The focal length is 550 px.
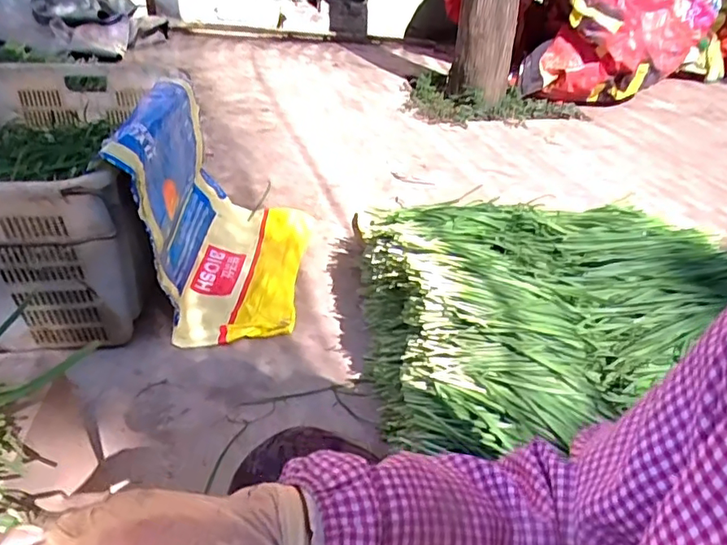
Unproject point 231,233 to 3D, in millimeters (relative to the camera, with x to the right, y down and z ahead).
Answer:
(-327, -96, 1359)

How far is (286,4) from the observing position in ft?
7.125

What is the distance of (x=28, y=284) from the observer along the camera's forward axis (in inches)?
35.95

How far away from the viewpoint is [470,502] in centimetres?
30.5

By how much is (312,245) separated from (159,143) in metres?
0.511

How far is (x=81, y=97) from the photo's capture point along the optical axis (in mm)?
1254

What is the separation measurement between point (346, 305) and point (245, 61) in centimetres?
153.1

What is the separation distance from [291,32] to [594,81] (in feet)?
4.666

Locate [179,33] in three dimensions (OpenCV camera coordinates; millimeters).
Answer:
(-780, -1011, 2327)

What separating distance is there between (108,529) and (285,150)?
1.601 metres

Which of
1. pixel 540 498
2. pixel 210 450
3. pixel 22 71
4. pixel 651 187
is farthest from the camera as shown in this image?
pixel 651 187

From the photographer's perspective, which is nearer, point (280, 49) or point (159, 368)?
point (159, 368)

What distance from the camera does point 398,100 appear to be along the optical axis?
201.0 cm

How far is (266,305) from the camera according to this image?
3.608 feet

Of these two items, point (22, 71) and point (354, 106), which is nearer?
point (22, 71)

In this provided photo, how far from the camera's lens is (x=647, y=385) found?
0.770 metres

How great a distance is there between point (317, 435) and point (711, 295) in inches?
28.53

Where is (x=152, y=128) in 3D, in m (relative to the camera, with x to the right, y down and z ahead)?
(-0.357, -0.243, 0.930)

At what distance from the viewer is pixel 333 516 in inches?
10.23

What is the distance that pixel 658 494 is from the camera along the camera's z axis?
0.249m

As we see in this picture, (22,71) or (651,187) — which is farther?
(651,187)

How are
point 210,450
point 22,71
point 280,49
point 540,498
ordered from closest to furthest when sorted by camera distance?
point 540,498 < point 210,450 < point 22,71 < point 280,49

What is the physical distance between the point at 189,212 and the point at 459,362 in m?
0.738
